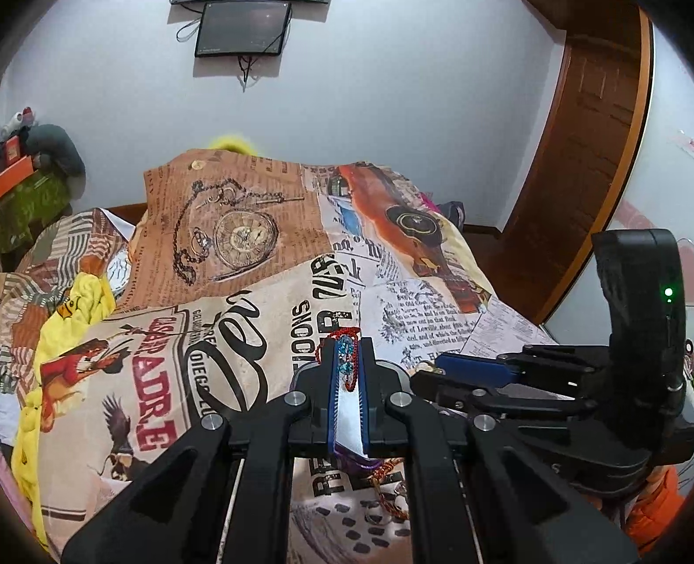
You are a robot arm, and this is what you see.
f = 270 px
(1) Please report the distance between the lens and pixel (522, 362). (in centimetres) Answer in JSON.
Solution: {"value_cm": 14.0}
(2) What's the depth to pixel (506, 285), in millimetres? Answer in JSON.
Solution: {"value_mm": 1592}
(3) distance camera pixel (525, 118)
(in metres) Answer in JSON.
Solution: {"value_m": 1.398}
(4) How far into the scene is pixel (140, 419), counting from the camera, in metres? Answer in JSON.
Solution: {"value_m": 0.160}
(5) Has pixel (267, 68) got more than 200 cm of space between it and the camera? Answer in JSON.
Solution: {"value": false}
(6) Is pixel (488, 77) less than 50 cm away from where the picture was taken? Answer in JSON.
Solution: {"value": false}
